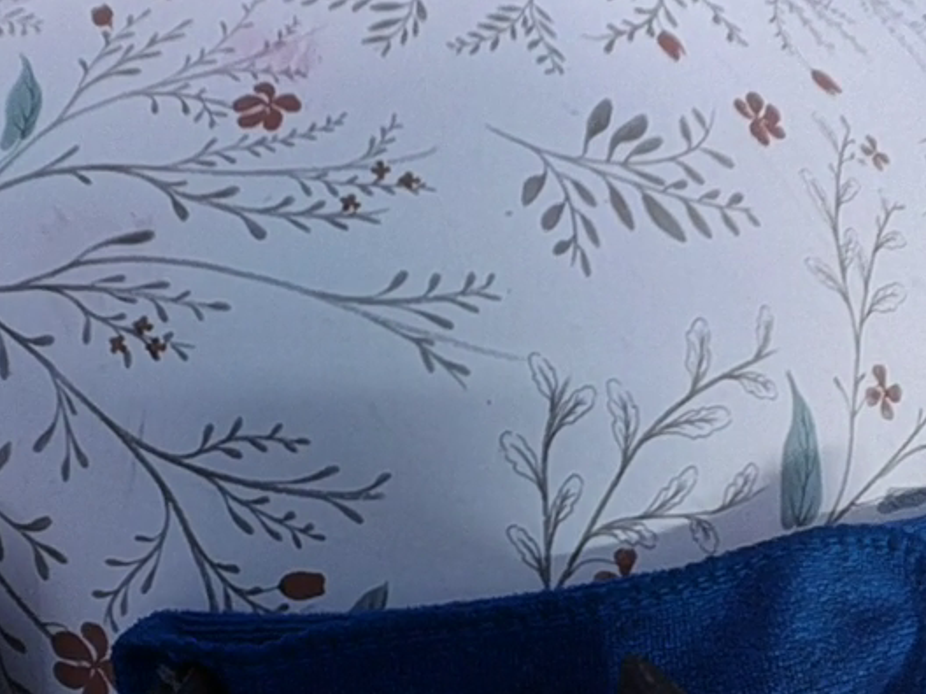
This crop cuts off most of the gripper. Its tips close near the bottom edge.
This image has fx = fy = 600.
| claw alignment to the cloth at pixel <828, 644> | right by 7.8 centimeters; up by 0.6 centimeters |
